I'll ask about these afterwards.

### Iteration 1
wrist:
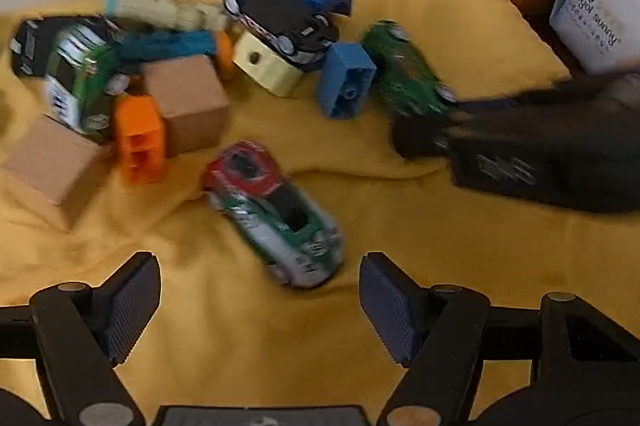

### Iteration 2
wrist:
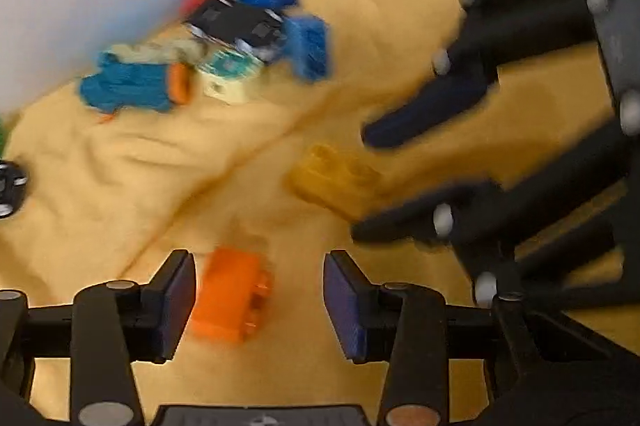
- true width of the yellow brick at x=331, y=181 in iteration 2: 0.036 m
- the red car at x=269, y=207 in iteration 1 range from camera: 0.193 m
